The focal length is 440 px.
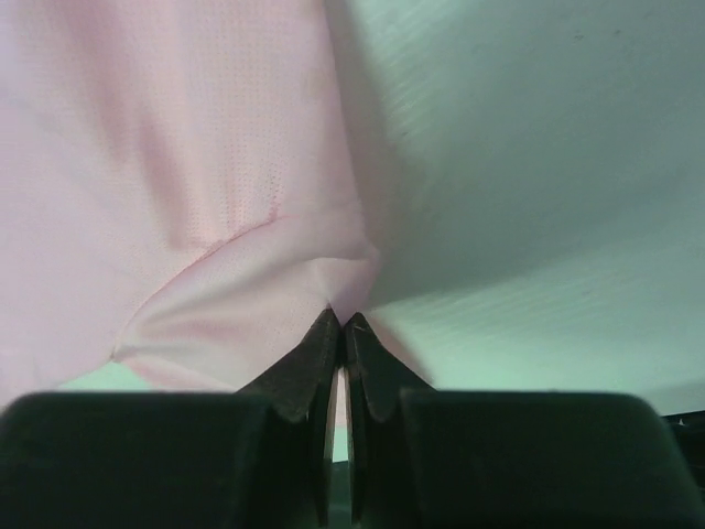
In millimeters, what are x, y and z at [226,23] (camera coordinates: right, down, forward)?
(-28, -54, 96)

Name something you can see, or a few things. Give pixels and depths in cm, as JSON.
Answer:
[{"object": "pink cloth", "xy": [166, 165], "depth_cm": 12.8}]

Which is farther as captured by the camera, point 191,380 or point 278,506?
point 191,380

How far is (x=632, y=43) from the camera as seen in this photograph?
0.272ft

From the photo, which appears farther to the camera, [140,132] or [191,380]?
[191,380]

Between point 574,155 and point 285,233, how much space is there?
0.08 metres

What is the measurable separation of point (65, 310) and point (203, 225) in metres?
0.10

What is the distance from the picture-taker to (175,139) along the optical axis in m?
0.12

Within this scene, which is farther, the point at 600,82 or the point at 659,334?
the point at 659,334

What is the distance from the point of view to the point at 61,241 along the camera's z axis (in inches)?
6.31

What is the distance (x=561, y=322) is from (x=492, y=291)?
0.99 inches

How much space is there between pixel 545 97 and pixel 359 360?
70 millimetres

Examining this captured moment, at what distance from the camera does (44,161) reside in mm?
134

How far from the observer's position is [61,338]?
0.21m

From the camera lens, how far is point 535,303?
0.14 m

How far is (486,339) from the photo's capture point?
15.2 cm

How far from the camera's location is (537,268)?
0.12 metres

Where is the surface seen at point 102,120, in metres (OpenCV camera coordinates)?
(-0.070, -0.040, 0.122)
